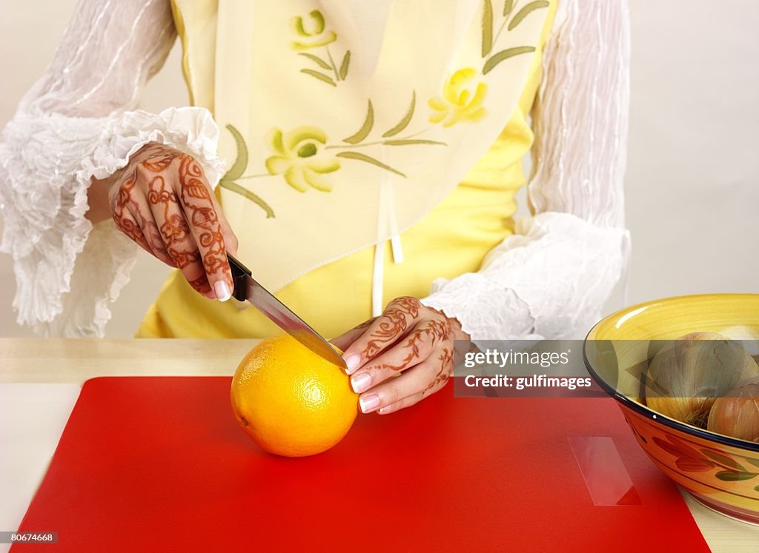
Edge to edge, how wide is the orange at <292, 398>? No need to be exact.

83 mm

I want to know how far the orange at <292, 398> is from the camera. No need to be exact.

796 mm

